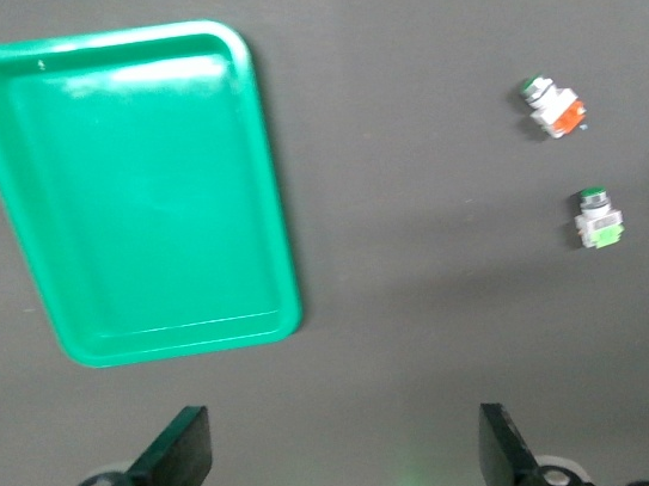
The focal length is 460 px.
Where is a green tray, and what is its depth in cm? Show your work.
Location: (130, 165)
Edge pixels: (112, 33), (164, 357)
Apparent span = sqrt((164 - 112)^2 + (357 - 33)^2) = 328 px
True span ≈ 33.1 cm
Depth = focal length * true span / apparent span = 460 * 33.1 / 328 = 46.4 cm
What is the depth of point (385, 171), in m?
0.498
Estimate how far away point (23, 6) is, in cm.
42.6
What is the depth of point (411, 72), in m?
0.469
